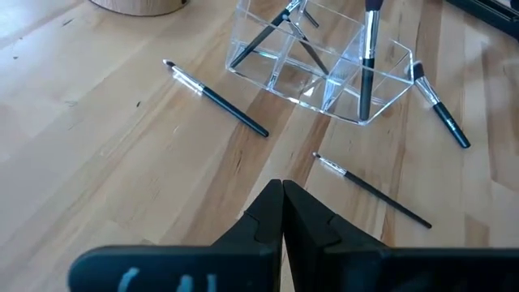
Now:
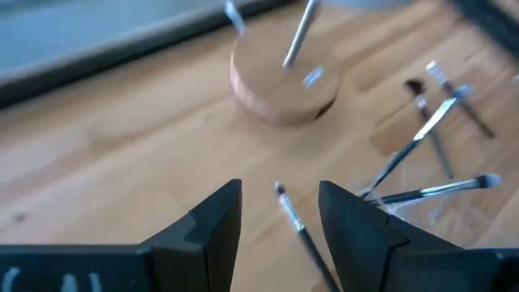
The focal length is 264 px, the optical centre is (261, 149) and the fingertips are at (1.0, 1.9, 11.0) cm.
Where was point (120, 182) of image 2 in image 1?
out of view
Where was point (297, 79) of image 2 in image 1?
out of view
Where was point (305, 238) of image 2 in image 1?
[211, 94]
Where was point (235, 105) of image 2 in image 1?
[93, 8]
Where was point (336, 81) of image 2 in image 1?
out of view
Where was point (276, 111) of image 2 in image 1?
out of view
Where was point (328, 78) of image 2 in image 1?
out of view
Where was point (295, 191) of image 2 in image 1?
[186, 63]
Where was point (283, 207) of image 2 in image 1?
[180, 77]
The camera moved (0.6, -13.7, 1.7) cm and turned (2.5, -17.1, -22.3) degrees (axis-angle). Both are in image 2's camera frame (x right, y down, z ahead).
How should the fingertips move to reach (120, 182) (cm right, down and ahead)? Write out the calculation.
Same point in image 1: out of view, so can't triangulate
Depth ≈ 26.0 cm
Right of the camera ≈ -14.0 cm
Down from the camera ≈ 3.4 cm
From the fingertips = (right, down, depth) - fingertips = (-14.0, 3.4, 26.0) - (1.0, 1.9, 11.0) = (-15.0, 1.5, 15.0) cm
Between the fingers? no
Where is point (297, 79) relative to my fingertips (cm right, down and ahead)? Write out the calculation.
Same point in image 1: out of view, so can't triangulate
Depth ≈ 31.1 cm
Right of the camera = (x - centre x) × depth / focal length = (297 - 261) × 31.1 / 264 = 4.2 cm
Down from the camera = (y - centre y) × depth / focal length = (79 - 149) × 31.1 / 264 = -8.2 cm
From the fingertips = (right, down, depth) - fingertips = (4.2, -8.2, 31.1) - (1.0, 1.9, 11.0) = (3.2, -10.1, 20.1) cm
Between the fingers? no
